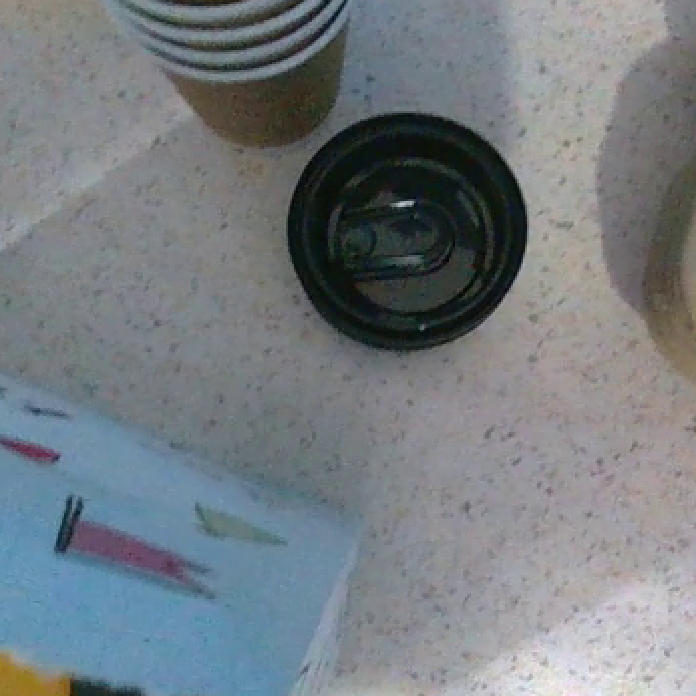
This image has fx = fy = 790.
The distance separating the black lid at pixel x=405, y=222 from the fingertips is 24 centimetres.
